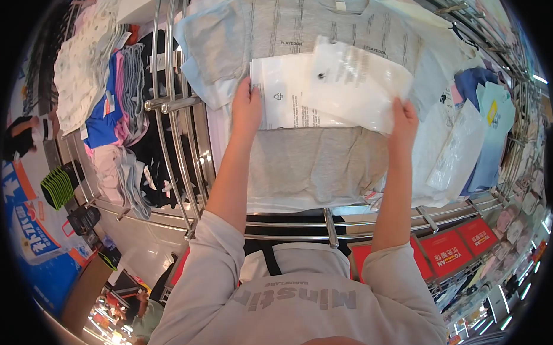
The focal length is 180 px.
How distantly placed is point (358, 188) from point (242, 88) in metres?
0.40

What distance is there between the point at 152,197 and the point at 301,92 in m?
0.52

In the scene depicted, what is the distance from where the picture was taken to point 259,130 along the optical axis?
44.6 cm

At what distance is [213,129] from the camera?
1.549 ft

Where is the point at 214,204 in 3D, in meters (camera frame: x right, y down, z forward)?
(-0.116, 0.060, 0.325)

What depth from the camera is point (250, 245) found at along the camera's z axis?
1.850 feet

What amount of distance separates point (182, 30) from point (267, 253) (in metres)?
0.64

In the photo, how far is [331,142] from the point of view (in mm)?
454

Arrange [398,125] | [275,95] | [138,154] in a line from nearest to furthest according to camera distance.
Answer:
[398,125] → [275,95] → [138,154]

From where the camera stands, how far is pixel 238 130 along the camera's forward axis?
14.20 inches

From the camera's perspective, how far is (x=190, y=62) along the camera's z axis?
1.100 feet

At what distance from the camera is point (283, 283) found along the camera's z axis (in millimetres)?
280

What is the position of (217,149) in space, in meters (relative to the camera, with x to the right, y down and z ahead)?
(-0.166, -0.065, 0.495)

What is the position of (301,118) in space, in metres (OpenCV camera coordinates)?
(0.057, -0.126, 0.409)

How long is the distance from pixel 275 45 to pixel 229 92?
159 mm

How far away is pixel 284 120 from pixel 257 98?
8.4 centimetres

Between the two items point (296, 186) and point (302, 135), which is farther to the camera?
point (296, 186)

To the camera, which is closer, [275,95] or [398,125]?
[398,125]

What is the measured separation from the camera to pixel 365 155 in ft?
1.42

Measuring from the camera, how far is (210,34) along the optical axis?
30.4 centimetres

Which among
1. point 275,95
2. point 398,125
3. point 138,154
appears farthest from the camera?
point 138,154

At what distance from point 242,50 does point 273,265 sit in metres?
0.56

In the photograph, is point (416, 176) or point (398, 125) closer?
point (398, 125)
